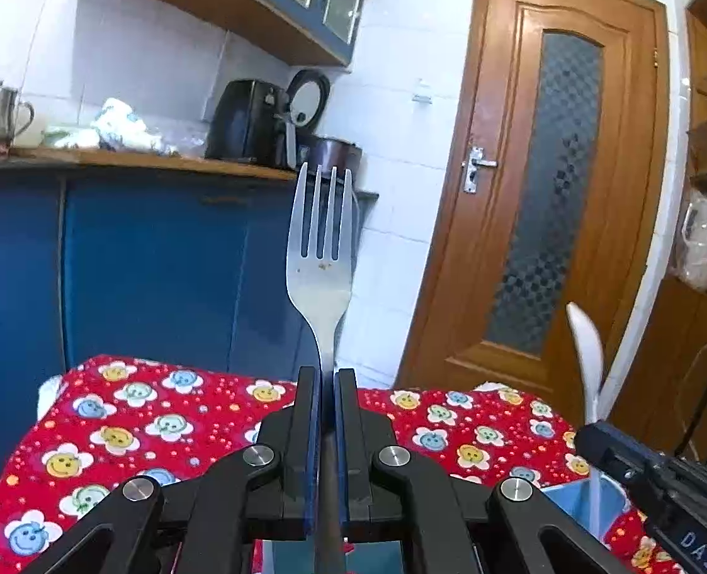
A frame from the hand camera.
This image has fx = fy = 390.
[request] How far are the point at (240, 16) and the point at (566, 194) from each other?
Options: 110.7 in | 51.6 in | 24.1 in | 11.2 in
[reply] 51.6 in
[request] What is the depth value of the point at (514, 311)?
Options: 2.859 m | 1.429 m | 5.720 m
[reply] 1.429 m
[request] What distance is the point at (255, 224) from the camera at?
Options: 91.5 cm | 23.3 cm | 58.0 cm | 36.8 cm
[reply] 91.5 cm
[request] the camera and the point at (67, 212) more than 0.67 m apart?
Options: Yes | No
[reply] No
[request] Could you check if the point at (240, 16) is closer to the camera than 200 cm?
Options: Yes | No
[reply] Yes
